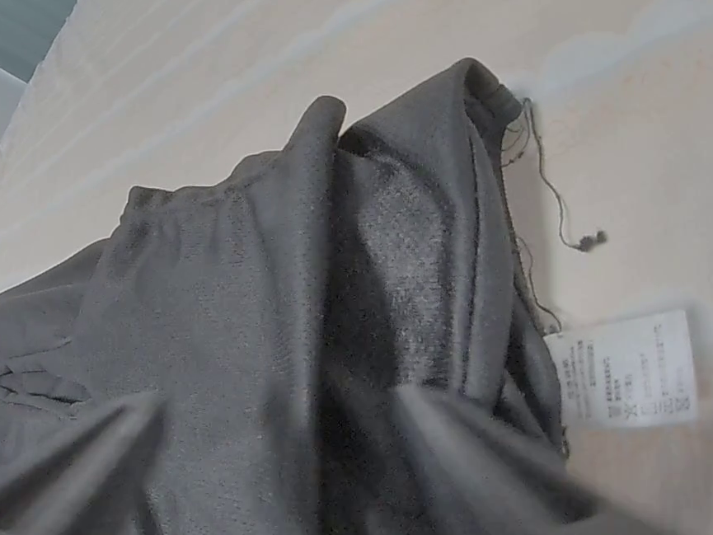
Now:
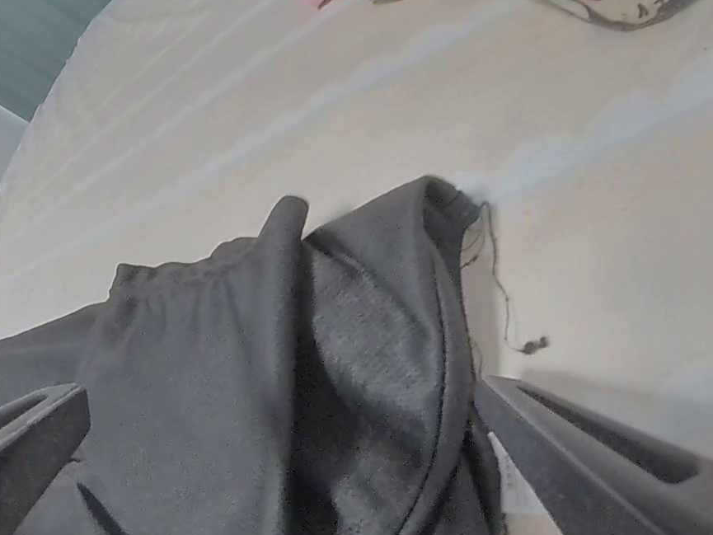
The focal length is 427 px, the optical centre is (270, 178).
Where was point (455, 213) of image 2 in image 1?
[497, 107]
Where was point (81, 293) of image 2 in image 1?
[87, 234]
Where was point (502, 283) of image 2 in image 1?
[549, 180]
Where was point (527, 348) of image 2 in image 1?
[583, 244]
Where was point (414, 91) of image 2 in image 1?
[442, 1]
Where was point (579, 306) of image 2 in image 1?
[634, 199]
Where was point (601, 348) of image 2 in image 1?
[661, 241]
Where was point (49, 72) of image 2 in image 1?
[49, 32]
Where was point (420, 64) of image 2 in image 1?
out of view
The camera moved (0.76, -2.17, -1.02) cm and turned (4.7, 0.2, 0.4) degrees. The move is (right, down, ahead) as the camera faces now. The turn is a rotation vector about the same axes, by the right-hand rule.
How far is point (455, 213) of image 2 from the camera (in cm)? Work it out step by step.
Same point in image 1: (497, 107)
Lens distortion: too large to triangulate
Depth: about 12.2 cm
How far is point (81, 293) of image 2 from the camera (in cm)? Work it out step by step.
Same point in image 1: (87, 234)
Lens distortion: too large to triangulate
Depth: about 32.0 cm
